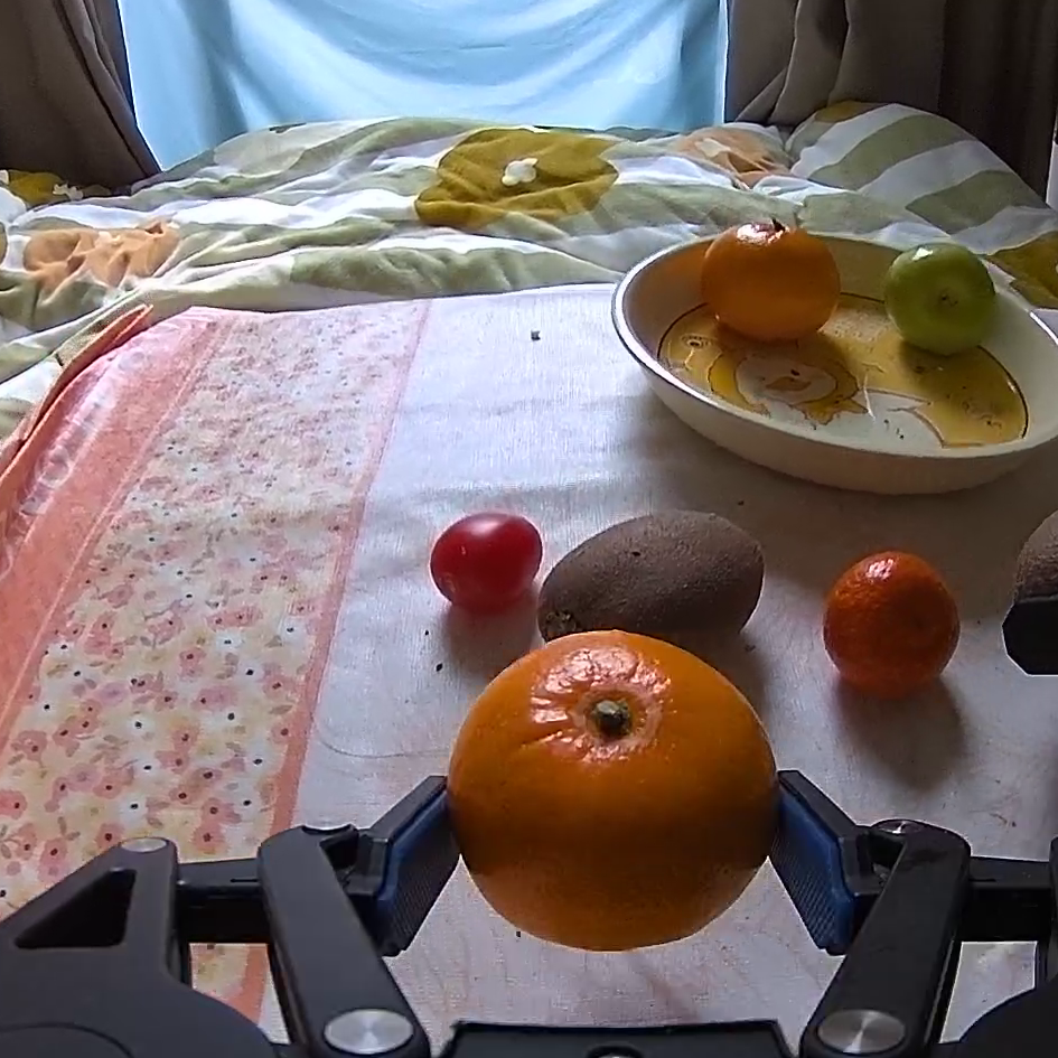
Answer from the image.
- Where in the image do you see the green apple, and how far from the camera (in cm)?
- <939, 299>, 33.0cm
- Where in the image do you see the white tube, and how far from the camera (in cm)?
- The camera can't see the white tube from here.
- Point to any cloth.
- <517, 408>
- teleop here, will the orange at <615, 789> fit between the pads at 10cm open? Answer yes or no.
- Yes
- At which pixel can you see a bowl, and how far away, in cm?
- <853, 464>, 26.2cm
